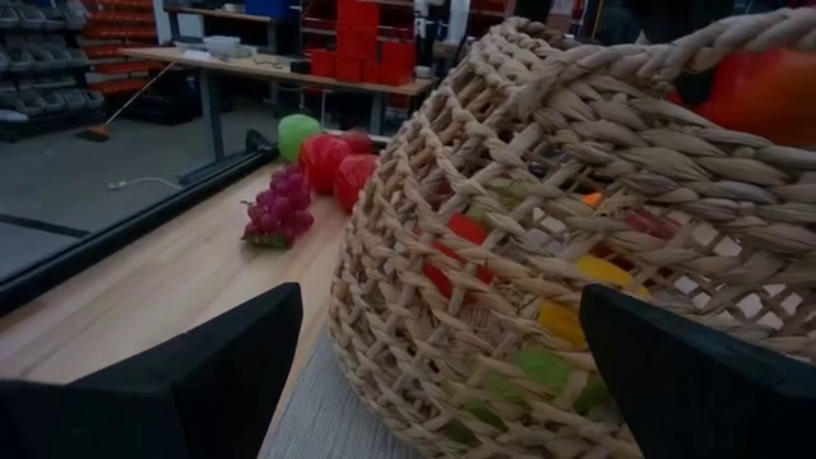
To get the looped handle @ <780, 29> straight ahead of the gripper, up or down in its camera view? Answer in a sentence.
Go up.
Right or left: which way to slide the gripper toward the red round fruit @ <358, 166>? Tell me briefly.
Left.
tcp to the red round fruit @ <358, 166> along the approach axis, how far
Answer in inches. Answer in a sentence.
That'd be 17.0 inches.
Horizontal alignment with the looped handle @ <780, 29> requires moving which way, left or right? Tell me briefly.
Right!
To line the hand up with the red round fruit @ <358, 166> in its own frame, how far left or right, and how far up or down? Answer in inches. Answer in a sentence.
Shift 3.1 inches to the left and 1.8 inches down.
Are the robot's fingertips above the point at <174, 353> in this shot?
Yes.
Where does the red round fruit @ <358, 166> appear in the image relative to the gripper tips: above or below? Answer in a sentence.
In the image, the red round fruit @ <358, 166> is above the gripper tips.
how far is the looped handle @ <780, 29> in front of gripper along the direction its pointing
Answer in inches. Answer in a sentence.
I'd say 0.4 inches.
